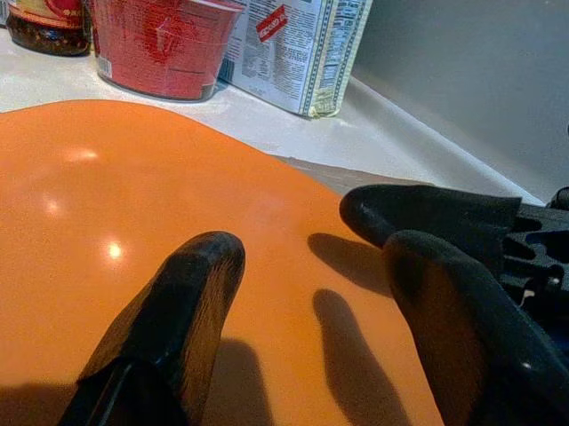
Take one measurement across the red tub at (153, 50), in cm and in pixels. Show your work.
Actual size ~ 10.7 cm
Edge pixels: (95, 50), (225, 50)
Size in the image = 225 - 95 = 130 px
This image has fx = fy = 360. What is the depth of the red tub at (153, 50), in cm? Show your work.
Distance from the camera = focal length * actual size / size in the image = 360 * 10.7 / 130 = 29.6 cm
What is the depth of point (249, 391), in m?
0.10
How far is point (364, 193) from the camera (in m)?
0.15
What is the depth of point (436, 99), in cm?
34.1
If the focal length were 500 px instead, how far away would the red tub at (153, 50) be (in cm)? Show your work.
Distance from the camera = focal length * actual size / size in the image = 500 * 10.7 / 130 = 41.2 cm
